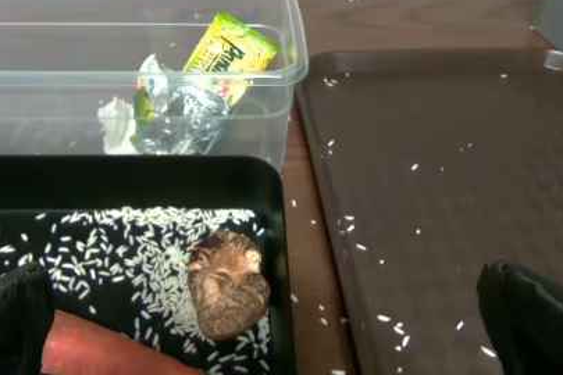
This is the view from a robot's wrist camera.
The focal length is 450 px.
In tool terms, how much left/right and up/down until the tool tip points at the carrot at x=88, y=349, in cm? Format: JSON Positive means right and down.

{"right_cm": -8.1, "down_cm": 10.7}

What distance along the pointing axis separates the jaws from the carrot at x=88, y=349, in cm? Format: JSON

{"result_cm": 6.6}

